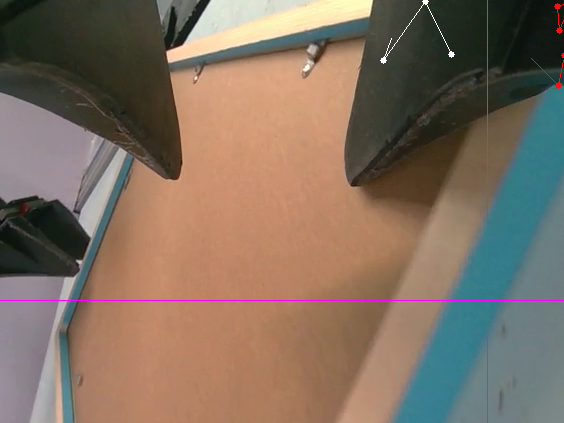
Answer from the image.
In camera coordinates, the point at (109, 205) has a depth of 494 millimeters.
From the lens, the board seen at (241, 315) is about 199 millimeters away.
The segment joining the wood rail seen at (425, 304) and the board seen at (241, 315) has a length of 104 millimeters.
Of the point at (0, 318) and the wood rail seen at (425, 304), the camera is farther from the point at (0, 318).
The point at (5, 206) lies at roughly 423 millimeters from the camera.
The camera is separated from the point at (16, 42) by 48 millimeters.
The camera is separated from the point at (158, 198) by 358 millimeters.
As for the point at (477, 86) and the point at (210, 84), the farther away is the point at (210, 84).
